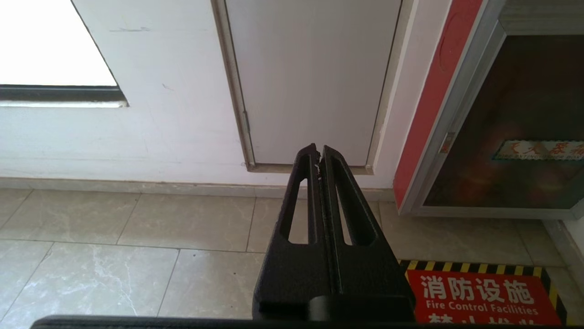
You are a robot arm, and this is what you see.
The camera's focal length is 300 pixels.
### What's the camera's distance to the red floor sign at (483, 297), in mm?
1119 mm

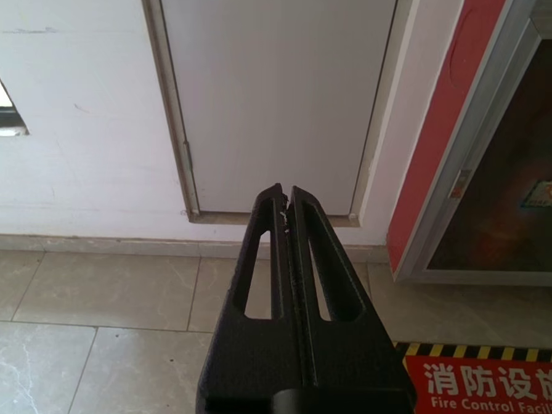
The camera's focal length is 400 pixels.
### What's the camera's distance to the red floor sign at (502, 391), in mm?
1151 mm

